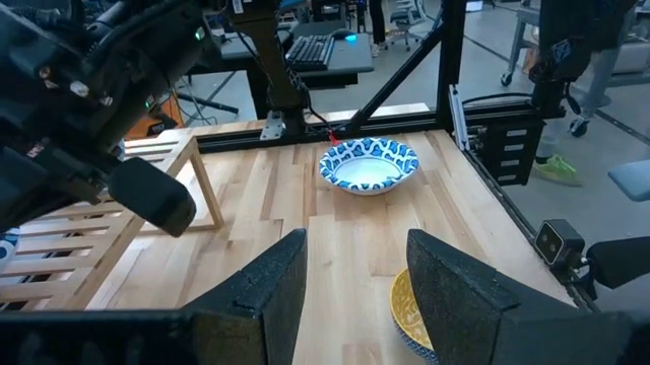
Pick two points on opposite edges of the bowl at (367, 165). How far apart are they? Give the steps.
Real size ≈ 18.0 cm
Edge pixels: (319, 166), (417, 166)
Size in the image = 417 - 319 = 98 px
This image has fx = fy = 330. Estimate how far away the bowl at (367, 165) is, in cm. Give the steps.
Depth = focal length * real size / size in the image = 330 * 18.0 / 98 = 60.6 cm
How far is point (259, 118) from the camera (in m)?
1.24
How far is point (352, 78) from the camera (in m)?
1.12
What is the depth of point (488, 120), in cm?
77.4
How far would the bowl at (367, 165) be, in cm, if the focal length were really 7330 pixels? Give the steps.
Depth = focal length * real size / size in the image = 7330 * 18.0 / 98 = 1346.3 cm
